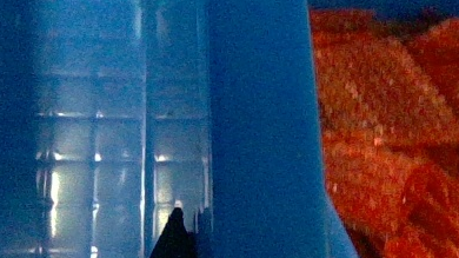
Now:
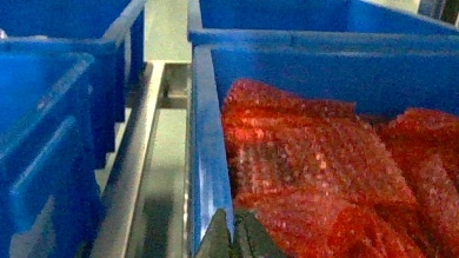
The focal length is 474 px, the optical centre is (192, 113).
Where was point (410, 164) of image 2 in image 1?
[449, 88]
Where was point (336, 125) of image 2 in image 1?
[360, 43]
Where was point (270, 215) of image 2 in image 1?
hidden
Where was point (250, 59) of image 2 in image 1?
out of view
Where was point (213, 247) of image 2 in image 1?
on the gripper
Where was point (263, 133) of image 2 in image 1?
hidden
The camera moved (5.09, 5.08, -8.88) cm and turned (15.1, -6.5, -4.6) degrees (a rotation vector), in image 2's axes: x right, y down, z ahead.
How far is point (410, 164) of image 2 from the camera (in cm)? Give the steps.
In image 1: (449, 88)
Lens distortion: small
Corrected for the turn = (449, 88) rotated by (-15.1, 6.5, 4.6) degrees = (528, 243)
Disparity in x = 528 - 410 = 118 px
Pixels from centre = 528 - 192 = 336 px
Depth = (focal length * move right - pixels from centre * move ahead) / disparity = (474 * 5.09 - 336 * (-8.88)) / 118 = (2412.66 - (-2983.68)) / 118 = 5396.34 / 118 = 45.7 cm
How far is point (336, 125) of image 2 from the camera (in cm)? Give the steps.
In image 1: (360, 43)
Lens distortion: small
Corrected for the turn = (360, 43) rotated by (-15.1, 6.5, 4.6) degrees = (424, 185)
Disparity in x = 424 - 336 = 88 px
Pixels from centre = 424 - 192 = 232 px
Depth = (focal length * move right - pixels from centre * move ahead) / disparity = (474 * 5.09 - 232 * (-8.88)) / 88 = (2412.66 - (-2060.16)) / 88 = 4472.82 / 88 = 50.8 cm
